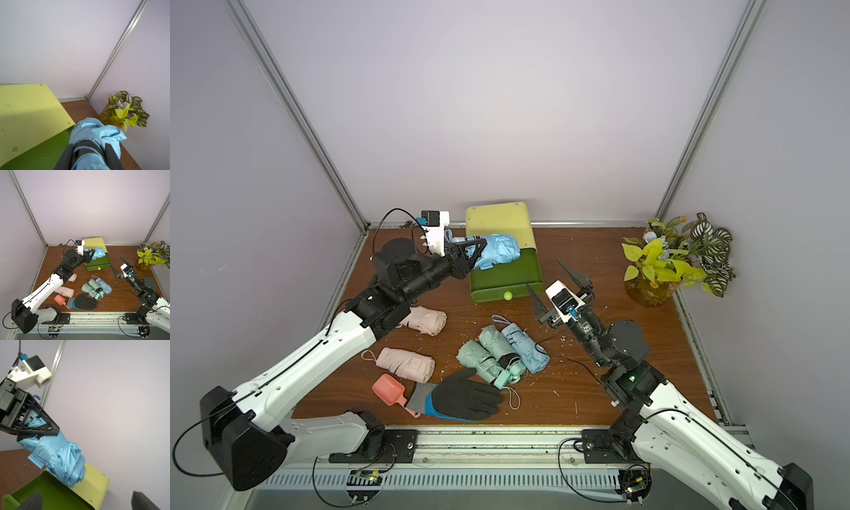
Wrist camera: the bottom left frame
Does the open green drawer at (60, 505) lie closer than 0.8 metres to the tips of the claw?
yep
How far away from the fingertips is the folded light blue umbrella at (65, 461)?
124 millimetres
